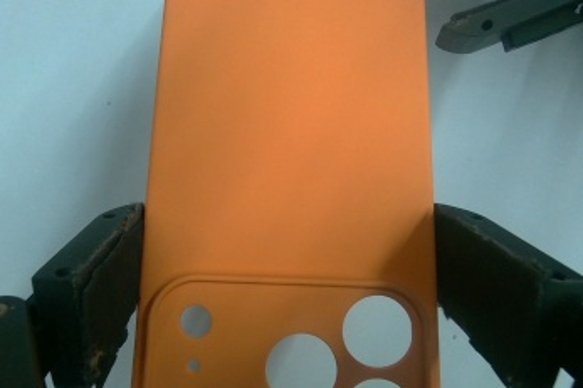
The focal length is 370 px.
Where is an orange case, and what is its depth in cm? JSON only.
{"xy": [289, 230], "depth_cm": 8.1}
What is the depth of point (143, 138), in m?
0.165
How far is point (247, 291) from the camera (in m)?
0.079
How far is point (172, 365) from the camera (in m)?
0.074
